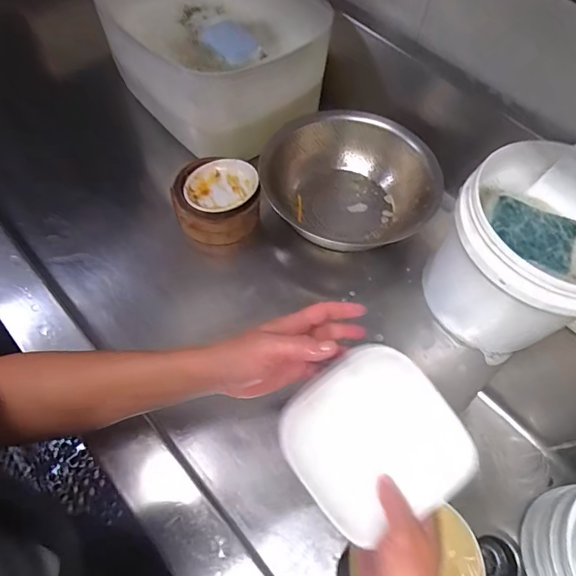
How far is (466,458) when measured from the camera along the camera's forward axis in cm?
39.5

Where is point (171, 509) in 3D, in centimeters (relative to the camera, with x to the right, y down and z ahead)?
(-12.9, 24.7, 47.8)

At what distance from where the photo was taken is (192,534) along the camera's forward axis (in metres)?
0.467

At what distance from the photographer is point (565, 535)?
0.654m

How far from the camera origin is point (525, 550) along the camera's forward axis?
2.425 feet

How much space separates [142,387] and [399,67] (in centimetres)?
63.3

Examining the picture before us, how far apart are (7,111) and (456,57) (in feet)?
2.943

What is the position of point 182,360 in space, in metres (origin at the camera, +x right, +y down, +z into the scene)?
(-0.102, 0.070, 0.416)

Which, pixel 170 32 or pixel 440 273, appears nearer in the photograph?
pixel 440 273

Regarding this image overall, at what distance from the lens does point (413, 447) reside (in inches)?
16.03

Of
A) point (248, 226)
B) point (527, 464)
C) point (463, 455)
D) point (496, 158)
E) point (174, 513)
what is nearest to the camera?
point (463, 455)

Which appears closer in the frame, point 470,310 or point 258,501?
point 258,501

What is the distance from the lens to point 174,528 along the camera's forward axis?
1.535 feet

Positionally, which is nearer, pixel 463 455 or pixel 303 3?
pixel 463 455

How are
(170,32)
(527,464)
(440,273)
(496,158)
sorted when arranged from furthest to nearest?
(527,464)
(170,32)
(440,273)
(496,158)

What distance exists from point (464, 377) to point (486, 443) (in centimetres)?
35.8

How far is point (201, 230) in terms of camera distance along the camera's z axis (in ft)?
2.156

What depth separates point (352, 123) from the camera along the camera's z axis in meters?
0.714

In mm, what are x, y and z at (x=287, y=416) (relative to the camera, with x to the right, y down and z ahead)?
(0, 122, 408)

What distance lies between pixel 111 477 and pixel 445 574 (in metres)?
0.579

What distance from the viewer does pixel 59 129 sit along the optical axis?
93.6cm

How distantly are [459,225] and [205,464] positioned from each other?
42.7cm

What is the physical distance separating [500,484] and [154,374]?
30.03 inches
